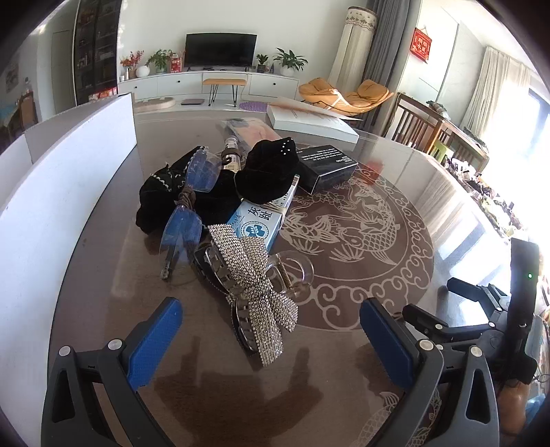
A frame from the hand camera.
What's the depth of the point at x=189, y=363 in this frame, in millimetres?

123

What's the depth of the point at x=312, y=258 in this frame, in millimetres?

202

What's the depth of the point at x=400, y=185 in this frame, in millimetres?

354

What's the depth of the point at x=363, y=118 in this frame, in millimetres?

2167

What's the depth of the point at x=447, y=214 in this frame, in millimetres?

337

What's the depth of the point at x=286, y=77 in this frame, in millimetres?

2146

